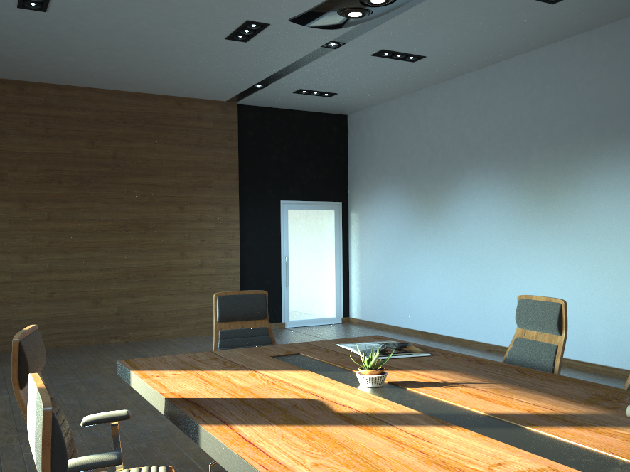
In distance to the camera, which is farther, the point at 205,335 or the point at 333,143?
the point at 333,143

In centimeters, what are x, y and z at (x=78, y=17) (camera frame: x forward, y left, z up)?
(634, 235, 217)

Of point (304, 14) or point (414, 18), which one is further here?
point (414, 18)

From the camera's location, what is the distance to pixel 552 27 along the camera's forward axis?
6.81 meters

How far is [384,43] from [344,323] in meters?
5.41

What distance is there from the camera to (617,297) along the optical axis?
6.60m

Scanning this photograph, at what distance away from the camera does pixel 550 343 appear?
11.7ft

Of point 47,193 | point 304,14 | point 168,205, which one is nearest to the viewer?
point 304,14

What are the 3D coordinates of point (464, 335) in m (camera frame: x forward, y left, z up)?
(8.64, -2.06, -1.38)

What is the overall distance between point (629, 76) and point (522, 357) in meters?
4.15

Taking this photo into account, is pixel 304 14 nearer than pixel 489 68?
Yes

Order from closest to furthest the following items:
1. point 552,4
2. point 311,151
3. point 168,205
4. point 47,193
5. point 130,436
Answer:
point 130,436 < point 552,4 < point 47,193 < point 168,205 < point 311,151

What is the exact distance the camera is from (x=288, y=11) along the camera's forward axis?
626cm

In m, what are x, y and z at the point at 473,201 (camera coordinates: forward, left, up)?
(8.49, -2.13, 0.46)

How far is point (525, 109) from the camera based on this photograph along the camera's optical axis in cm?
771

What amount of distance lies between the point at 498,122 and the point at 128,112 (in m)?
5.26

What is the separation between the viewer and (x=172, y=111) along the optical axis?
31.8 feet

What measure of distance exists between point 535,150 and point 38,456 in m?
7.15

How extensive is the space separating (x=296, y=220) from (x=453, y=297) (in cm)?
321

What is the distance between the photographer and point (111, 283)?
9.22 metres

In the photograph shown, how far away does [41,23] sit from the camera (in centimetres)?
650

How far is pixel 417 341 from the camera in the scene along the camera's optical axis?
906cm

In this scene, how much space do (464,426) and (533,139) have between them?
6.04 metres
